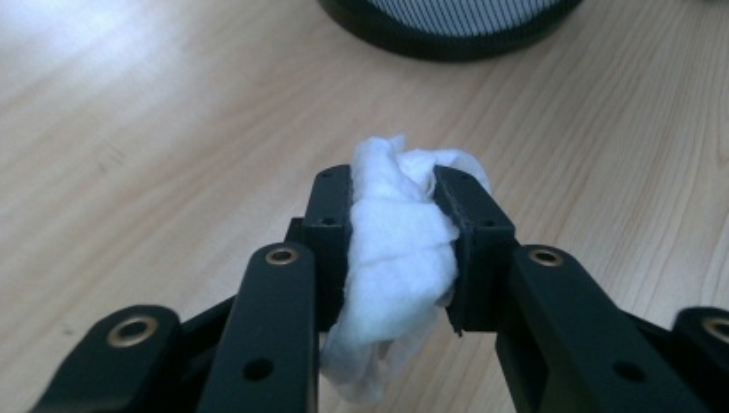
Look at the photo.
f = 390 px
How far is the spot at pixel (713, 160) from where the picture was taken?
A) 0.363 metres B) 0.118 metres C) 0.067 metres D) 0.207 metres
D

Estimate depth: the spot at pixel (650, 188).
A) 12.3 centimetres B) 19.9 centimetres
B

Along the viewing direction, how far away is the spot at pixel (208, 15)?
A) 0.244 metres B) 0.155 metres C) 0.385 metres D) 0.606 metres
A

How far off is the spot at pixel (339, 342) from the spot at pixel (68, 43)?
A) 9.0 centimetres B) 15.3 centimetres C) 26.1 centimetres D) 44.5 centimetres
C

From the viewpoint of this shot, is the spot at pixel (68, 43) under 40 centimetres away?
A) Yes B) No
A

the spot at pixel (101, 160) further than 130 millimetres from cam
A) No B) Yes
B

